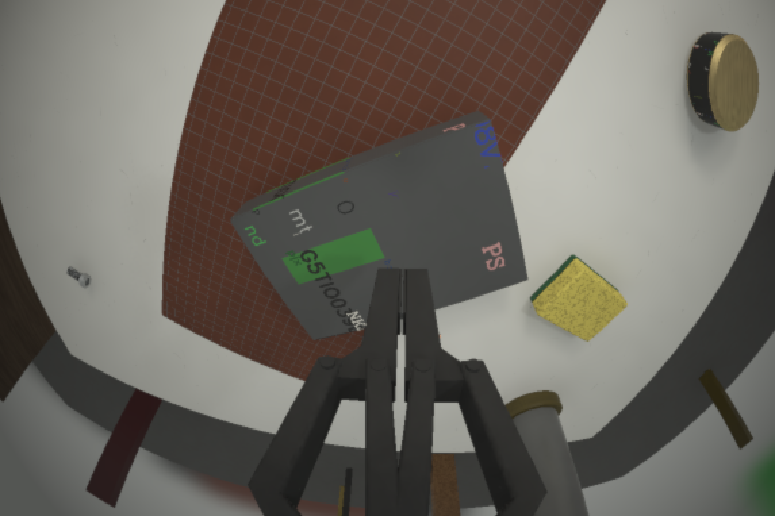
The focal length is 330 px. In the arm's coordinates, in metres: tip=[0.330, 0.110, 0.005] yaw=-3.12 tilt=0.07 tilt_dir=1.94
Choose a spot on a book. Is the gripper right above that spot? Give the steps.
Book: pixel (390, 222)
Where the gripper would land: (401, 210)
Gap right in the picture: about -0.006 m
Gap up in the picture: about -0.008 m
Picture right, in the arm's axes = (cos(yaw), sin(yaw)) = (cos(-3.12), sin(-3.12)) = (-1.000, -0.022)
Picture up, in the arm's axes = (-sin(yaw), cos(yaw)) = (0.022, -1.000)
Move = gap right * picture right + gap up * picture up = -0.006 * (-1.000, -0.022) + (-0.008) * (0.022, -1.000) = (0.006, 0.008) m
Goal = tip + move = (0.330, 0.110) + (0.006, 0.008) = (0.336, 0.118) m
Length of the move = sqrt(0.006^2 + 0.008^2) = 0.010 m
Lined up (within 0.02 m)? 0.010 < 0.02, so yes
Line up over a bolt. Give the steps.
Bolt: pixel (80, 276)
Where the gripper would land: (401, 210)
Gap right in the picture: about -0.394 m
Gap up in the picture: about -0.101 m
Picture right, in the arm's axes = (cos(yaw), sin(yaw)) = (cos(-3.12), sin(-3.12)) = (-1.000, -0.022)
Picture up, in the arm's axes = (-sin(yaw), cos(yaw)) = (0.022, -1.000)
Move = gap right * picture right + gap up * picture up = -0.394 * (-1.000, -0.022) + (-0.101) * (0.022, -1.000) = (0.392, 0.110) m
Goal = tip + move = (0.330, 0.110) + (0.392, 0.110) = (0.722, 0.220) m
Length of the move = sqrt(0.392^2 + 0.110^2) = 0.407 m
Lined up already (within 0.02 m)? 0.407 >= 0.02, so no
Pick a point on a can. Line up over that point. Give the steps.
Can: pixel (722, 80)
Where the gripper would land: (401, 210)
Gap right in the picture: about 0.250 m
Gap up in the picture: about 0.120 m
Picture right, in the arm's axes = (cos(yaw), sin(yaw)) = (cos(-3.12), sin(-3.12)) = (-1.000, -0.022)
Picture up, in the arm's axes = (-sin(yaw), cos(yaw)) = (0.022, -1.000)
Move = gap right * picture right + gap up * picture up = 0.250 * (-1.000, -0.022) + 0.120 * (0.022, -1.000) = (-0.247, -0.126) m
Goal = tip + move = (0.330, 0.110) + (-0.247, -0.126) = (0.083, -0.016) m
Length of the move = sqrt((-0.247)^2 + (-0.126)^2) = 0.277 m
Lined up already (within 0.02 m)? 0.277 >= 0.02, so no
